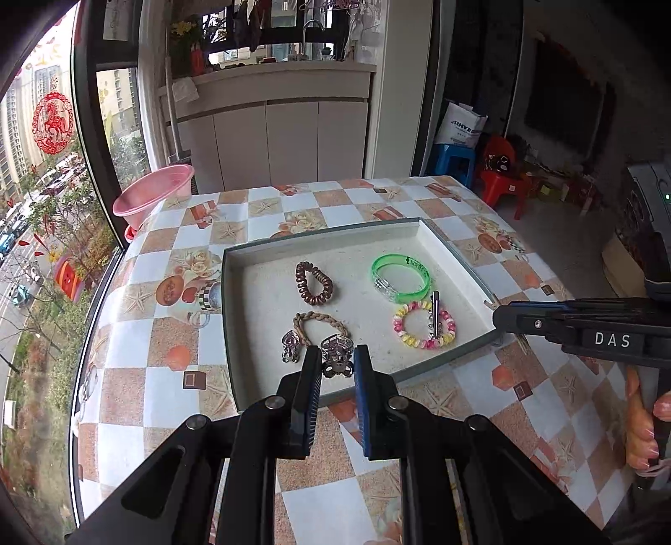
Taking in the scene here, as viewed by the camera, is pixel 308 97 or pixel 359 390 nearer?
pixel 359 390

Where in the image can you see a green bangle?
[401,279]

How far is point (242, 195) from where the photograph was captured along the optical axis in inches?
18.86

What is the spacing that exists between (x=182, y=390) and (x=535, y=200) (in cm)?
301.7

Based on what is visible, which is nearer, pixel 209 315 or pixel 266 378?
pixel 266 378

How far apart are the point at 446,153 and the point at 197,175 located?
5.085ft

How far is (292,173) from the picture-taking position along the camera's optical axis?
1451 mm

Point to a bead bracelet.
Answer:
(424, 325)

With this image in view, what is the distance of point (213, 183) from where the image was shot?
4.368 ft

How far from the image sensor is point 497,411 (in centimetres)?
20.7

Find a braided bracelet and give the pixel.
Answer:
[321, 325]

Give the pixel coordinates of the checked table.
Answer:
(139,344)

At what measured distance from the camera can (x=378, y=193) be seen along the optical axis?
498mm

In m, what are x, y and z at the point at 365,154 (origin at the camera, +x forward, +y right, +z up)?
(1.484, 0.174, 0.838)

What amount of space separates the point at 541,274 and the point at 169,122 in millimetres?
1659

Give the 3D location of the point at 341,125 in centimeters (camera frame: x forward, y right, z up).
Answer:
(127.9, 1.8, 92.8)

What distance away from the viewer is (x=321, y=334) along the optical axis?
0.27 meters

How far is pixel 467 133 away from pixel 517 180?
0.60m

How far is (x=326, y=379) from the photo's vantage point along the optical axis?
0.763 feet

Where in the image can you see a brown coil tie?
(313, 283)

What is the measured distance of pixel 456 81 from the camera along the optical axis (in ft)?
4.15

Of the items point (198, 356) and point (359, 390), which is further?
point (198, 356)

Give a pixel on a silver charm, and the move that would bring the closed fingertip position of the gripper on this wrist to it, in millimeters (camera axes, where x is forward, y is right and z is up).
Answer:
(290, 346), offset (115, -46, -24)
